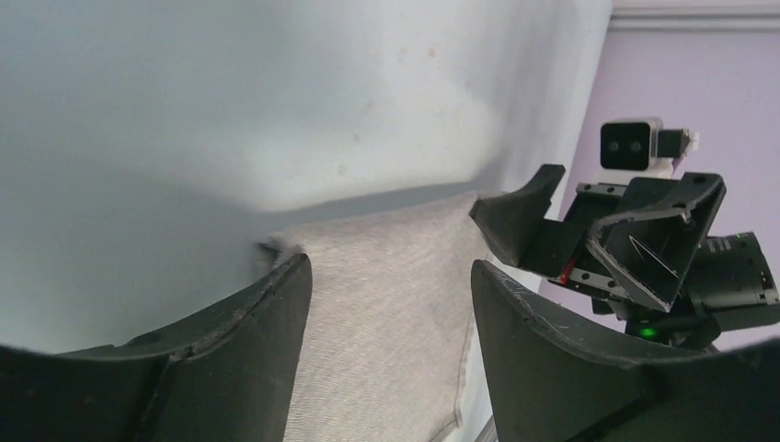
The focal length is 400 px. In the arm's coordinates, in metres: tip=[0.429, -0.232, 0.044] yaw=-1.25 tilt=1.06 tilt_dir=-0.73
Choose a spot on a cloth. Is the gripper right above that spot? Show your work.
Cloth: at (377, 389)
Spot straight below the gripper: (327, 250)
Gap right in the picture ≈ 0.036 m
Gap up in the picture ≈ -0.114 m
Picture right, in the arm's axes = (cos(yaw), sin(yaw)) = (cos(-1.25), sin(-1.25)) = (0.315, -0.949)
Picture up, in the arm's axes = (-sin(yaw), cos(yaw)) = (0.949, 0.315)
Move = gap right × picture right + gap up × picture up = 0.036 × (0.315, -0.949) + (-0.114) × (0.949, 0.315) = (-0.097, -0.070) m
Target = tip + move = (0.429, -0.232) + (-0.097, -0.070) = (0.332, -0.302) m
Length of the move = √((-0.097)² + (-0.070)²) = 0.120 m
Lined up (within 0.02 m)? 0.120 ≥ 0.02, so no
